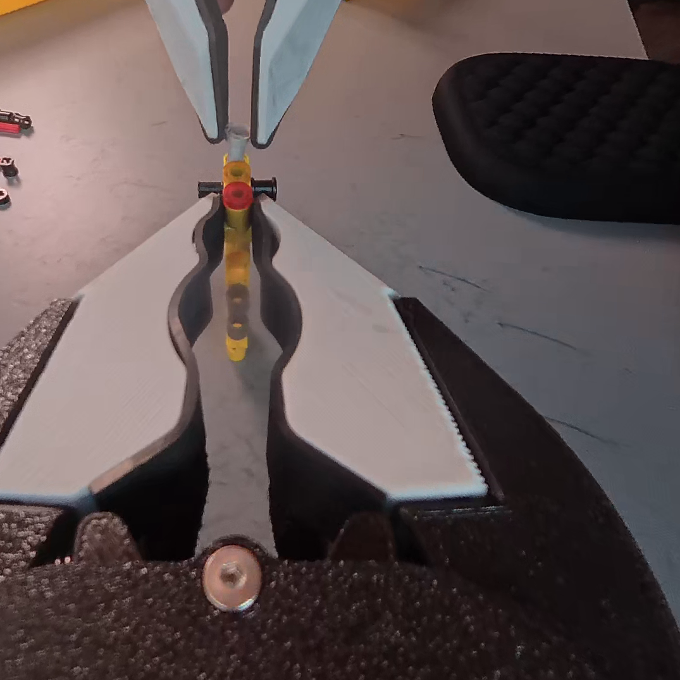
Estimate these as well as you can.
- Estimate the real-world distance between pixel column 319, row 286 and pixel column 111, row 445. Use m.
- roughly 0.05 m
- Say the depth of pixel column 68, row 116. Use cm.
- roughly 25 cm
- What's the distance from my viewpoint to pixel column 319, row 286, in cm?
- roughly 10 cm
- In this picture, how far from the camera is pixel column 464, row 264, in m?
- roughly 0.25 m
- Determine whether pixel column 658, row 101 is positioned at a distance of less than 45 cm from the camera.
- yes
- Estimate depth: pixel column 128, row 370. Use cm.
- roughly 8 cm
